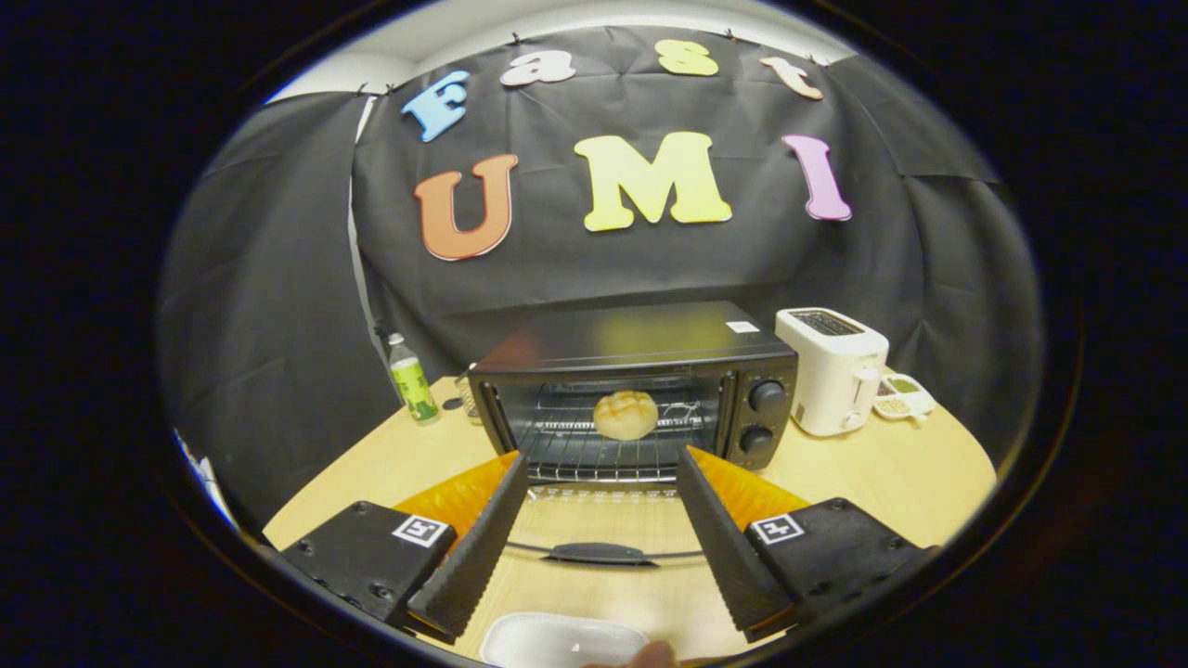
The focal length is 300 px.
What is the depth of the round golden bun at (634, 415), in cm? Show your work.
Actual span ~ 7.0 cm
Edges: (592, 415), (658, 415)
Apparent span = 658 - 592 = 66 px
Distance = focal length * actual span / apparent span = 300 * 7.0 / 66 = 31.8 cm
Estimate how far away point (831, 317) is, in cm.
39.6
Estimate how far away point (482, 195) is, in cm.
62.9
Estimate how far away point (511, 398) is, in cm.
34.1
